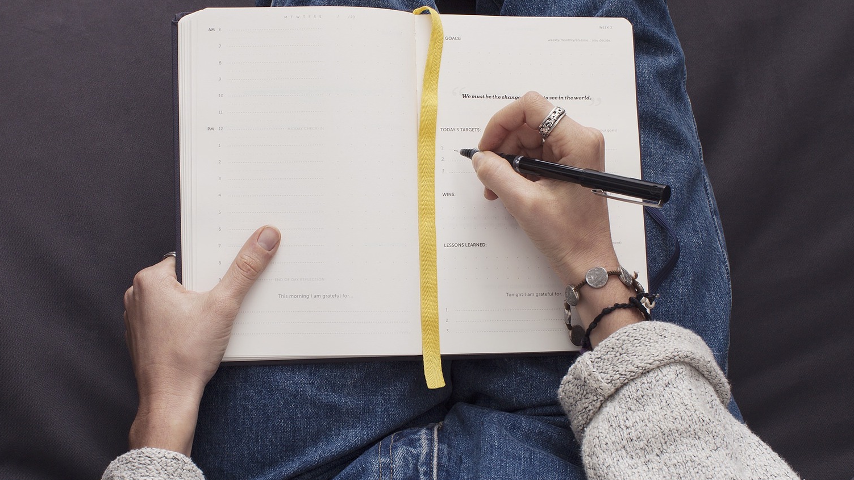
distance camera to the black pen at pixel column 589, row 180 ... 491 mm
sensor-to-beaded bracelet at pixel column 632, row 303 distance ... 512 mm
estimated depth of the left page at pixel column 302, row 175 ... 533 mm
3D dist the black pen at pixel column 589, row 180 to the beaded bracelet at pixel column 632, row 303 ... 84 mm
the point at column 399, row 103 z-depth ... 539 mm
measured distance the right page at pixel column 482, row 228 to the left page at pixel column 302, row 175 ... 122 mm
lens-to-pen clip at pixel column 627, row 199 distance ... 516 mm
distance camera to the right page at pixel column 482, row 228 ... 536 mm
